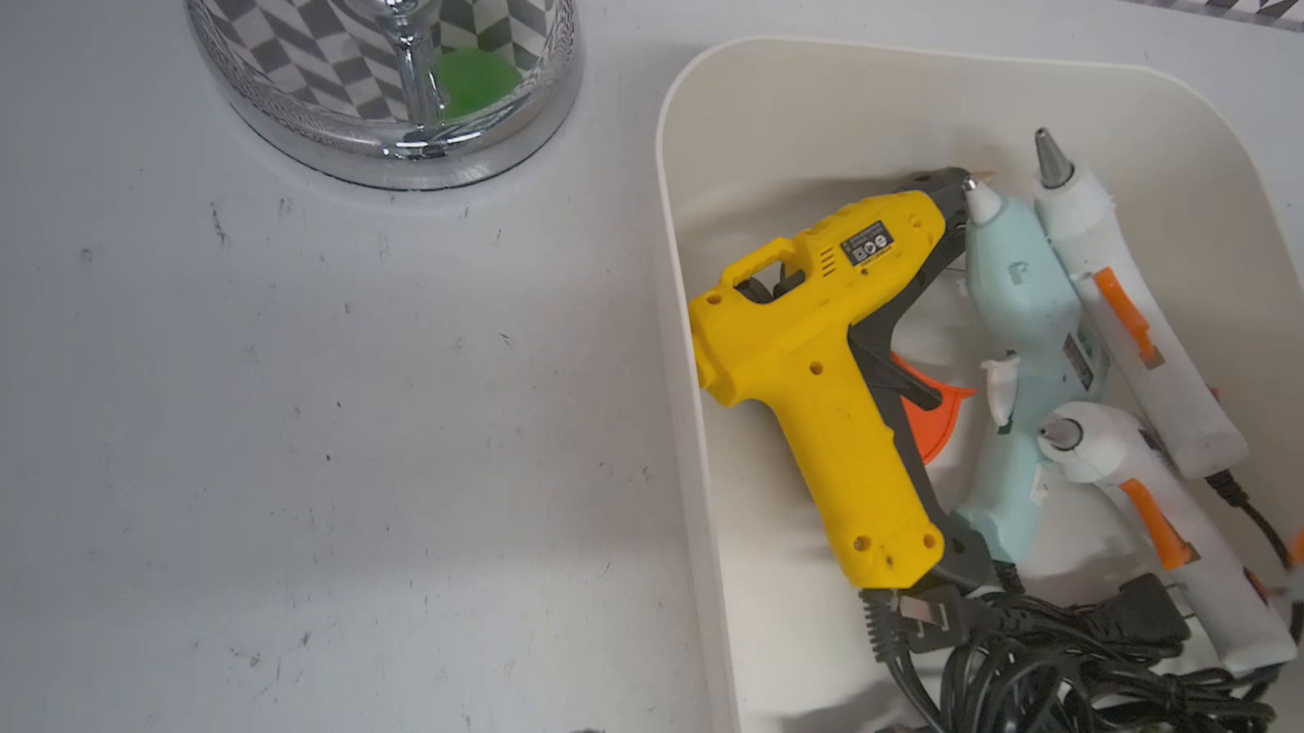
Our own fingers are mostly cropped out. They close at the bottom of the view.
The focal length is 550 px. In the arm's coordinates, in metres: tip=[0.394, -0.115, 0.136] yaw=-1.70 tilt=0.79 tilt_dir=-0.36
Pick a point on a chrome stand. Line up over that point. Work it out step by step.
Chrome stand: at (382, 58)
Spot straight below the gripper: (617, 650)
Gap right in the picture ≈ -0.107 m
Gap up in the picture ≈ 0.217 m
Picture right, in the arm's axes = (cos(yaw), sin(yaw)) = (cos(-1.70), sin(-1.70)) = (-0.129, -0.992)
Picture up, in the arm's axes = (-sin(yaw), cos(yaw)) = (0.992, -0.129)
Move = gap right × picture right + gap up × picture up = -0.107 × (-0.129, -0.992) + 0.217 × (0.992, -0.129) = (0.229, 0.078) m
Goal = tip + move = (0.394, -0.115) + (0.229, 0.078) = (0.623, -0.037) m
Distance to move = √(0.229² + 0.078²) = 0.242 m
Lined up before the move (within 0.02 m)? 0.242 ≥ 0.02, so no
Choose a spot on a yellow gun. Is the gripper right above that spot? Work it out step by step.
Yellow gun: at (815, 346)
Spot straight below the gripper: (617, 650)
Gap right in the picture ≈ 0.062 m
Gap up in the picture ≈ 0.098 m
Picture right, in the arm's axes = (cos(yaw), sin(yaw)) = (cos(-1.70), sin(-1.70)) = (-0.129, -0.992)
Picture up, in the arm's axes = (-sin(yaw), cos(yaw)) = (0.992, -0.129)
Move = gap right × picture right + gap up × picture up = 0.062 × (-0.129, -0.992) + 0.098 × (0.992, -0.129) = (0.089, -0.074) m
Goal = tip + move = (0.394, -0.115) + (0.089, -0.074) = (0.483, -0.189) m
Distance to move = √(0.089² + (-0.074)²) = 0.116 m
Lined up (within 0.02 m)? 0.116 ≥ 0.02, so no
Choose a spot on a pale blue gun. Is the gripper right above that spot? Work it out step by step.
Pale blue gun: at (1018, 304)
Spot straight below the gripper: (617, 650)
Gap right in the picture ≈ 0.154 m
Gap up in the picture ≈ 0.125 m
Picture right, in the arm's axes = (cos(yaw), sin(yaw)) = (cos(-1.70), sin(-1.70)) = (-0.129, -0.992)
Picture up, in the arm's axes = (-sin(yaw), cos(yaw)) = (0.992, -0.129)
Move = gap right × picture right + gap up × picture up = 0.154 × (-0.129, -0.992) + 0.125 × (0.992, -0.129) = (0.104, -0.169) m
Goal = tip + move = (0.394, -0.115) + (0.104, -0.169) = (0.498, -0.284) m
Distance to move = √(0.104² + (-0.169)²) = 0.198 m
Lined up (within 0.02 m)? 0.198 ≥ 0.02, so no
